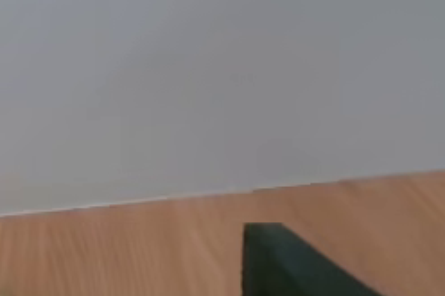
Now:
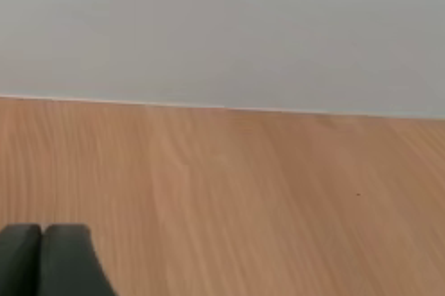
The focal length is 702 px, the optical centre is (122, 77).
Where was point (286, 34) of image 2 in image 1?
[299, 112]
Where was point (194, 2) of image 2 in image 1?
[205, 97]
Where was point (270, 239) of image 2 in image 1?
out of view
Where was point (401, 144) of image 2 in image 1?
[430, 204]
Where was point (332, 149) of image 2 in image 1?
[363, 221]
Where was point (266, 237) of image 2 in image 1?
out of view
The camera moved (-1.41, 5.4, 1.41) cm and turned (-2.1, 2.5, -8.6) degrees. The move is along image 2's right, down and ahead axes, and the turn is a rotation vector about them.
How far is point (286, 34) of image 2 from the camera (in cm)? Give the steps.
Same point in image 1: (299, 112)
Lens distortion: small
Without the rotation = (299, 112) rotated by (2.1, -2.5, 8.6) degrees = (261, 110)
Shift in y = 110 − 34 = 76 px
Pixels from centre = 110 − 77 = 33 px
Depth = (focal length × move down − pixels from centre × move ahead) ÷ shift = (702 × 5.4 − 33 × 1.41) ÷ 76 = (3790.8 − 46.53) ÷ 76 = 3744.27 ÷ 76 = 49.3 cm
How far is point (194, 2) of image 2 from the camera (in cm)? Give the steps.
Same point in image 1: (205, 97)
Lens distortion: small
Without the rotation = (205, 97) rotated by (2.1, -2.5, 8.6) degrees = (172, 81)
Shift in y = 81 − 2 = 79 px
Pixels from centre = 81 − 77 = 4 px
Depth = (focal length × move down − pixels from centre × move ahead) ÷ shift = (702 × 5.4 − 4 × 1.41) ÷ 79 = (3790.8 − 5.64) ÷ 79 = 3785.16 ÷ 79 = 47.9 cm
